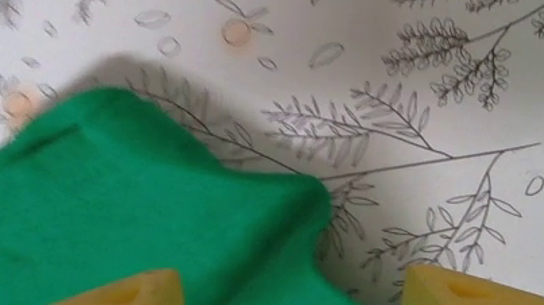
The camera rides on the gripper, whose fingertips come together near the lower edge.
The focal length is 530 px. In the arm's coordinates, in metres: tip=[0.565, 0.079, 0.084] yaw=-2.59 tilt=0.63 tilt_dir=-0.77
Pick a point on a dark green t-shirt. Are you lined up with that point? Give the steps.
Dark green t-shirt: pixel (122, 213)
Where the gripper would land, going straight down: (327, 250)
Gap right in the picture ≈ -0.061 m
Gap up in the picture ≈ 0.010 m
Picture right, in the arm's axes = (cos(yaw), sin(yaw)) = (cos(-2.59), sin(-2.59)) = (-0.852, -0.524)
Picture up, in the arm's axes = (-sin(yaw), cos(yaw)) = (0.524, -0.852)
Move = gap right × picture right + gap up × picture up = -0.061 × (-0.852, -0.524) + 0.010 × (0.524, -0.852) = (0.057, 0.023) m
Goal = tip + move = (0.565, 0.079) + (0.057, 0.023) = (0.622, 0.102) m
Distance to move = √(0.057² + 0.023²) = 0.061 m
Lined up (within 0.02 m)? 0.061 ≥ 0.02, so no
